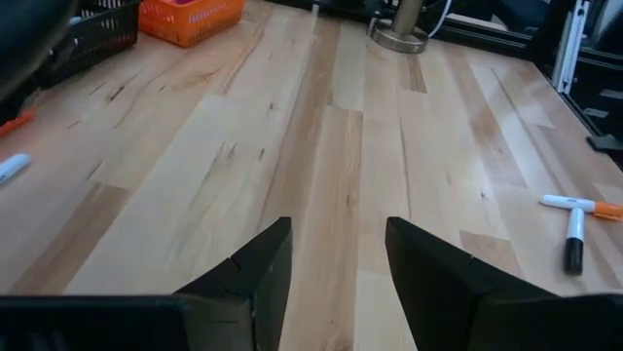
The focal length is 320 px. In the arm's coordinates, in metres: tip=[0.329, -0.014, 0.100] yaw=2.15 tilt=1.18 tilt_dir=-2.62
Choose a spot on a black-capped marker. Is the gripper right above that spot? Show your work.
Black-capped marker: pixel (574, 244)
Going straight down, the gripper lands at: (307, 349)
Gap right in the picture ~ 0.225 m
Gap up in the picture ~ 0.088 m
Picture right, in the arm's axes = (cos(yaw), sin(yaw)) = (cos(2.15), sin(2.15)) = (-0.547, 0.837)
Picture up, in the arm's axes = (-sin(yaw), cos(yaw)) = (-0.837, -0.547)
Move = gap right * picture right + gap up * picture up = 0.225 * (-0.547, 0.837) + 0.088 * (-0.837, -0.547) = (-0.197, 0.140) m
New position = tip + move = (0.329, -0.014) + (-0.197, 0.140) = (0.132, 0.126) m
Distance to move = sqrt((-0.197)**2 + 0.140**2) = 0.242 m
Lined up (within 0.02 m)? 0.242 >= 0.02, so no
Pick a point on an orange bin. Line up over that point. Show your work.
Orange bin: pixel (182, 23)
Going straight down, the gripper lands at: (307, 349)
Gap right in the picture ~ -0.164 m
Gap up in the picture ~ 0.336 m
Picture right, in the arm's axes = (cos(yaw), sin(yaw)) = (cos(2.15), sin(2.15)) = (-0.547, 0.837)
Picture up, in the arm's axes = (-sin(yaw), cos(yaw)) = (-0.837, -0.547)
Move = gap right * picture right + gap up * picture up = -0.164 * (-0.547, 0.837) + 0.336 * (-0.837, -0.547) = (-0.192, -0.321) m
New position = tip + move = (0.329, -0.014) + (-0.192, -0.321) = (0.137, -0.335) m
Distance to move = sqrt((-0.192)**2 + (-0.321)**2) = 0.374 m
Lined up to begin with (within 0.02 m)? 0.374 >= 0.02, so no
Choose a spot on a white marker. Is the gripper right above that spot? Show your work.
White marker: pixel (20, 161)
Going straight down, the gripper lands at: (307, 349)
Gap right in the picture ~ -0.220 m
Gap up in the picture ~ 0.113 m
Picture right, in the arm's axes = (cos(yaw), sin(yaw)) = (cos(2.15), sin(2.15)) = (-0.547, 0.837)
Picture up, in the arm's axes = (-sin(yaw), cos(yaw)) = (-0.837, -0.547)
Move = gap right * picture right + gap up * picture up = -0.220 * (-0.547, 0.837) + 0.113 * (-0.837, -0.547) = (0.026, -0.246) m
New position = tip + move = (0.329, -0.014) + (0.026, -0.246) = (0.355, -0.260) m
Distance to move = sqrt(0.026**2 + (-0.246)**2) = 0.247 m
Lined up (within 0.02 m)? 0.247 >= 0.02, so no
